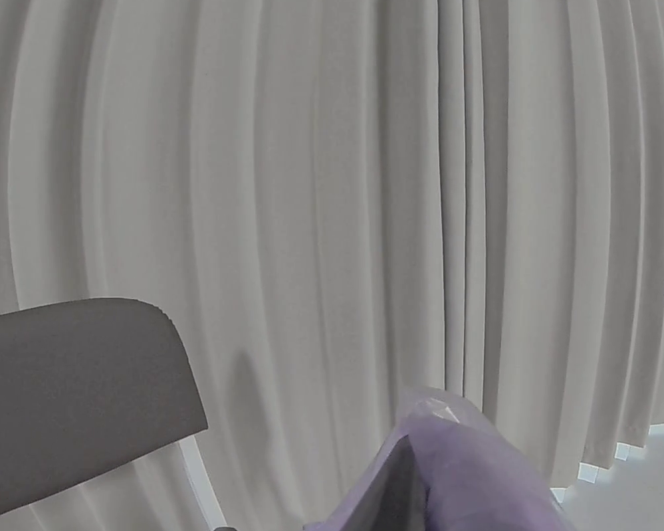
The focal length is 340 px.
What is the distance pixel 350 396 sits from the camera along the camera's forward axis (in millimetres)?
692

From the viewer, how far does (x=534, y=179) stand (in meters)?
0.670

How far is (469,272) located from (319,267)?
299 mm

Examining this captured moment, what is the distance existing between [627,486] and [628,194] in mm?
965

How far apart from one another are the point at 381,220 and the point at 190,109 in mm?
434

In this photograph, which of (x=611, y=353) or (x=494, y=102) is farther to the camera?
(x=611, y=353)

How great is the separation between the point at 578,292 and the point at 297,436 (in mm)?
755

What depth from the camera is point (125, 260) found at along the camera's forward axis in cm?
57.6

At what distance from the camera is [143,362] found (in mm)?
429

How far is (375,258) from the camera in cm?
63.8

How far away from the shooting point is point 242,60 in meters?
0.546

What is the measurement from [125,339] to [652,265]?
1308 mm

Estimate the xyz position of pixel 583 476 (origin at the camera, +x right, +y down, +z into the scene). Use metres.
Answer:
(0.800, 0.738, 0.843)

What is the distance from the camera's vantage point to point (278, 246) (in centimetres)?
62.5

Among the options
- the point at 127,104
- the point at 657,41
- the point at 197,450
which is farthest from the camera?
the point at 657,41

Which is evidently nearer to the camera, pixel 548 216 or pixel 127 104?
pixel 127 104

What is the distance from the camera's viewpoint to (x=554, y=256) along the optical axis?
74.1 cm

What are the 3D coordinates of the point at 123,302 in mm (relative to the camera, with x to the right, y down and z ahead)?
(-268, 47, 424)

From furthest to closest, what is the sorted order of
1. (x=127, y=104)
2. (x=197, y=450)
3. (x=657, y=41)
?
1. (x=657, y=41)
2. (x=127, y=104)
3. (x=197, y=450)

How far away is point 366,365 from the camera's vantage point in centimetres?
63.9

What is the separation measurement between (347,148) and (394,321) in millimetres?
361

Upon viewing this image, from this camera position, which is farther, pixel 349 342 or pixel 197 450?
pixel 349 342

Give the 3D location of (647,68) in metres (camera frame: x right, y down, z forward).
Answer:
(0.949, -0.642, 0.683)
